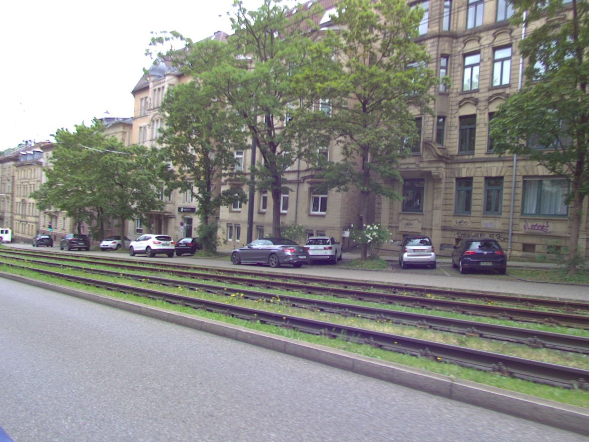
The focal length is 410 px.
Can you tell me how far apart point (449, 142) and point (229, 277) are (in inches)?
615

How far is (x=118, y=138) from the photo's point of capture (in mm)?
53058

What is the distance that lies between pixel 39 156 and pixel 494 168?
270ft

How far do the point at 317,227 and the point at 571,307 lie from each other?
22.5m

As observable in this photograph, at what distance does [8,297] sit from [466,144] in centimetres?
2324

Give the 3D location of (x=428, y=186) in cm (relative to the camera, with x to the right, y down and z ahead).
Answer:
(797, -197, 2375)

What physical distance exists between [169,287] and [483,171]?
1770cm

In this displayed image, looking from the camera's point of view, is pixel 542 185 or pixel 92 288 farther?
pixel 542 185

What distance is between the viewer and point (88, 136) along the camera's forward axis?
41.7 metres

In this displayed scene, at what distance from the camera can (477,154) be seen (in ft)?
71.8

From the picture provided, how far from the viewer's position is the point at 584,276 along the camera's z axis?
13504mm

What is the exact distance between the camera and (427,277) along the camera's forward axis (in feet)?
50.3

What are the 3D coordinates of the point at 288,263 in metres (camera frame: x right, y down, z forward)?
(-0.25, 1.85, 18.24)

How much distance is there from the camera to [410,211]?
80.6ft

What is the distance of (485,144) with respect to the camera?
21.6 m

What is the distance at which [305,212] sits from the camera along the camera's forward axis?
30406 millimetres

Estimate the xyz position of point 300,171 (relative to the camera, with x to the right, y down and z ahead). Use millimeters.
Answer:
(479, -3620, 30783)

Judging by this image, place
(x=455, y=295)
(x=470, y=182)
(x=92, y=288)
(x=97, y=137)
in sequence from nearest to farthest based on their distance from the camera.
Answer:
(x=455, y=295) → (x=92, y=288) → (x=470, y=182) → (x=97, y=137)

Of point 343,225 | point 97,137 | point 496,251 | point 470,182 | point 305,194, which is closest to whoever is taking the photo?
point 496,251

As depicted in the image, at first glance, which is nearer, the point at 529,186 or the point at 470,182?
the point at 529,186

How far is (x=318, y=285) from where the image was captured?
11.8 metres

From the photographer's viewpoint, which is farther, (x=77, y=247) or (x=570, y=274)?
(x=77, y=247)

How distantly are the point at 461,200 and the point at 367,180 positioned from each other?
5679 millimetres
